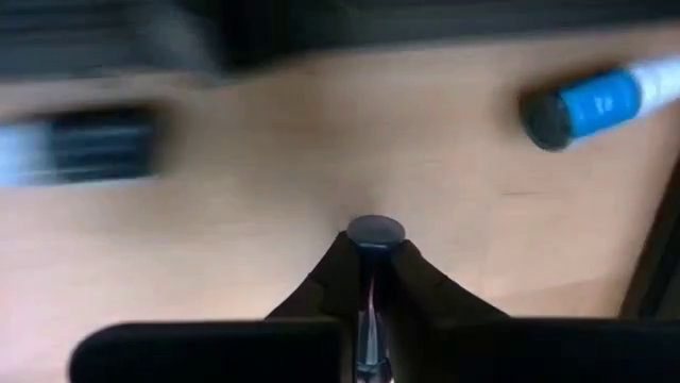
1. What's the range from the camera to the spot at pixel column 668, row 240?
13.5 centimetres
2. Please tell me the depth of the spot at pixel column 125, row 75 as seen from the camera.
8.3 centimetres
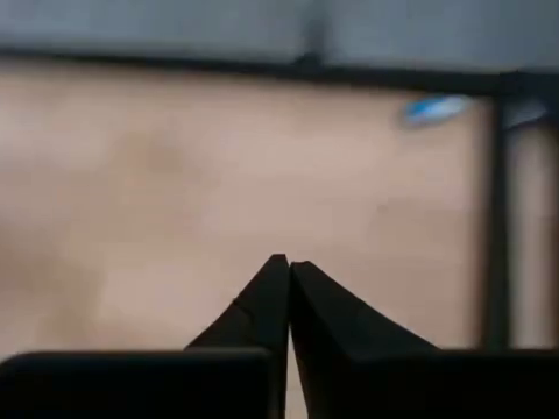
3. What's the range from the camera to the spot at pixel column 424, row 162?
33.6 centimetres
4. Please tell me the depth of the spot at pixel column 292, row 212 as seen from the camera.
33.4 centimetres
